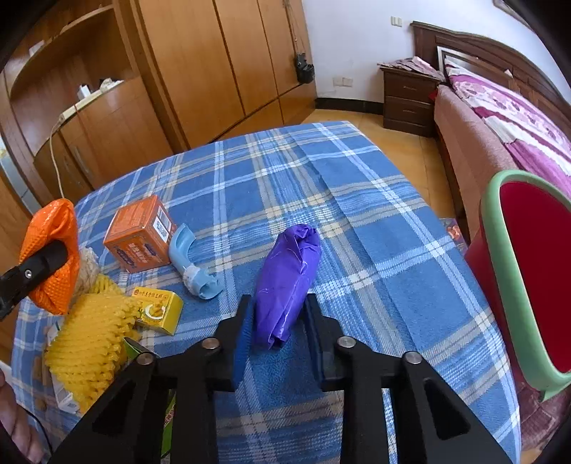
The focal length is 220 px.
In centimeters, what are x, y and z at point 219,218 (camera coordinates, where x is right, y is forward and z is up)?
(-5.5, 19.2, 2.3)

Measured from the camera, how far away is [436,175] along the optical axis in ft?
3.316

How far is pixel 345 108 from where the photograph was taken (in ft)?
5.630

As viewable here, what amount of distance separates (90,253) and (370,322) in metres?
0.237

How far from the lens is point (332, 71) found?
4.863 ft

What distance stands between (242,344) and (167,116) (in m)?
0.828

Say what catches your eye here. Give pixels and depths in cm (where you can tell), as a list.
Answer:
- yellow carton (157, 311): 12.2 cm
- orange box (139, 234): 13.9 cm
- yellow foam net (87, 346)
- purple bag (287, 278): 11.5 cm
- blue plaid cloth (357, 200): 17.7 cm

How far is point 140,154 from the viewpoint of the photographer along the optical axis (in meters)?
0.627

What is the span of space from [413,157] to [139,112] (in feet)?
4.793

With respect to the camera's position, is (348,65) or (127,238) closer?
(127,238)

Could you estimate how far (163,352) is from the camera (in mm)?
120

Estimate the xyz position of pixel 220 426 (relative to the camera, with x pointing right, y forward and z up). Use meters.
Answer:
(-0.033, 0.088, -0.101)

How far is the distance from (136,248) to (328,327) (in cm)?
14.9

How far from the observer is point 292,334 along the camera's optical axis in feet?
0.390

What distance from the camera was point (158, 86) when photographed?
0.521 m

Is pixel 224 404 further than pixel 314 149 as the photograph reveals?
No

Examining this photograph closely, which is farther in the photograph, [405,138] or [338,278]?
[405,138]

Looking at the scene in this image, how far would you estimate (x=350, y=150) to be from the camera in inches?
9.26
